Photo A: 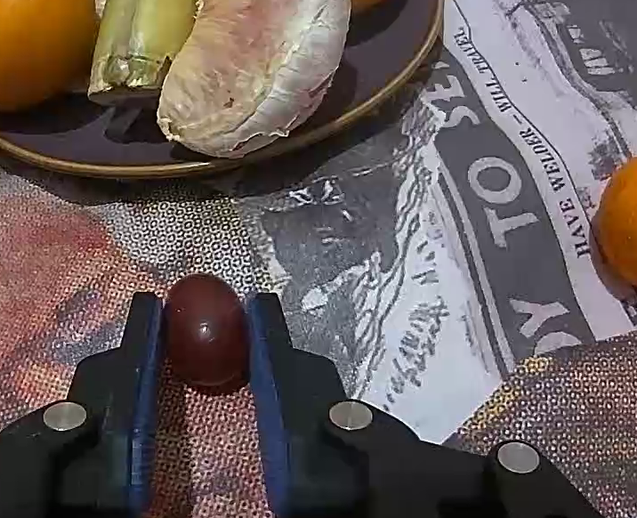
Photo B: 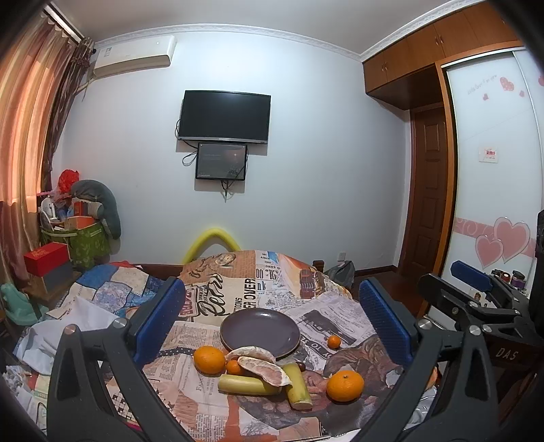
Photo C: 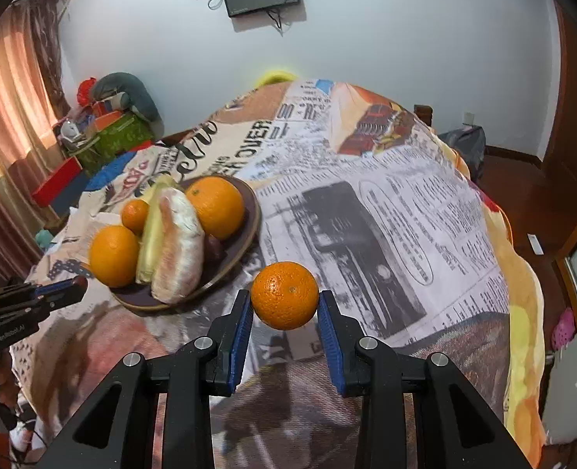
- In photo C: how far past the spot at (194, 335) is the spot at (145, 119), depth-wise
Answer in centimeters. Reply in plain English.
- The distance from the camera to the spot at (145, 119) exceeds that to the spot at (194, 335) by 118.2 cm.
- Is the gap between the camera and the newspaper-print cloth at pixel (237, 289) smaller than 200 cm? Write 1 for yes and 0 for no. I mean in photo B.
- 1
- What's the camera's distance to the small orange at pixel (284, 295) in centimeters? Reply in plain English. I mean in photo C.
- Measured from the camera, the small orange at pixel (284, 295) is 10.5 cm away.
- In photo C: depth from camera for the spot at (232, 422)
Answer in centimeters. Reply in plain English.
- The camera depth at the spot at (232, 422) is 11.5 cm.
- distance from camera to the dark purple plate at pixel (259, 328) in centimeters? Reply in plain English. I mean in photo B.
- Measured from the camera, the dark purple plate at pixel (259, 328) is 48.6 cm away.
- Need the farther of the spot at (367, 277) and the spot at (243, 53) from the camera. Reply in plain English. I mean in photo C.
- Seen from the camera, of the spot at (367, 277) and the spot at (243, 53) the further one is the spot at (243, 53).
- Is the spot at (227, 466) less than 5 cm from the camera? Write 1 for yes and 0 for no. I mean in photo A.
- 0
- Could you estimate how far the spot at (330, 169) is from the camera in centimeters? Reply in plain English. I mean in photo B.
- The camera sees the spot at (330, 169) at a depth of 187.3 cm.
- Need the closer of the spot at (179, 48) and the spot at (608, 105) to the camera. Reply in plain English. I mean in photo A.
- Looking at the spot at (179, 48) and the spot at (608, 105), the camera sits closer to the spot at (179, 48).
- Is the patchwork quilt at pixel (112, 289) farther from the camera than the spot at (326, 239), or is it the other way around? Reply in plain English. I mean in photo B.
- Comparing the spot at (326, 239) and the patchwork quilt at pixel (112, 289), the more distant object is the spot at (326, 239).
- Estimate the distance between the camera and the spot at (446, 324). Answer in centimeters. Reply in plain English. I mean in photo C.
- The distance from the camera to the spot at (446, 324) is 15.2 cm.
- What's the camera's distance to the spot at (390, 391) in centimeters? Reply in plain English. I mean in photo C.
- As far as I can tell, the spot at (390, 391) is 5.3 cm from the camera.
